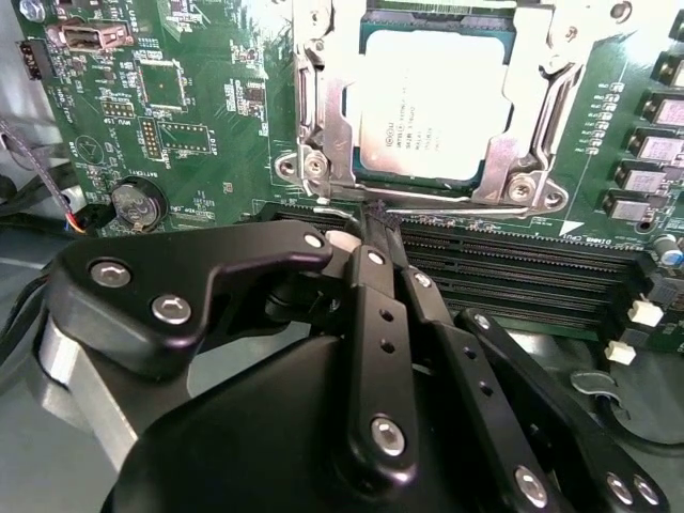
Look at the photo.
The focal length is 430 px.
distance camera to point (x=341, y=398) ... 0.073 m
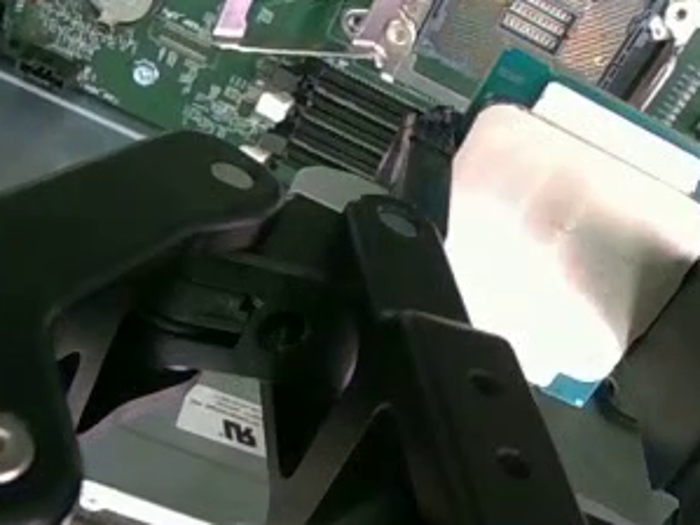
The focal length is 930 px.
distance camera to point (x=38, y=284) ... 0.083 m
